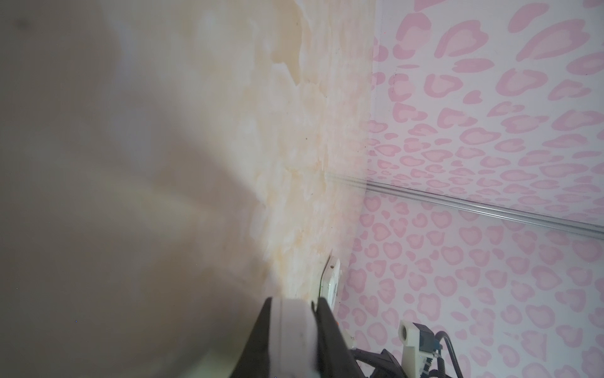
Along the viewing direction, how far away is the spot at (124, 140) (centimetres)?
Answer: 4.4
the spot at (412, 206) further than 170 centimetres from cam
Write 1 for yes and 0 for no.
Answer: 0
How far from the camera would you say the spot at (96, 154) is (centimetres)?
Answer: 4.0
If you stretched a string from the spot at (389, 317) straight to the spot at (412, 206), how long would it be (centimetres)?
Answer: 42.2
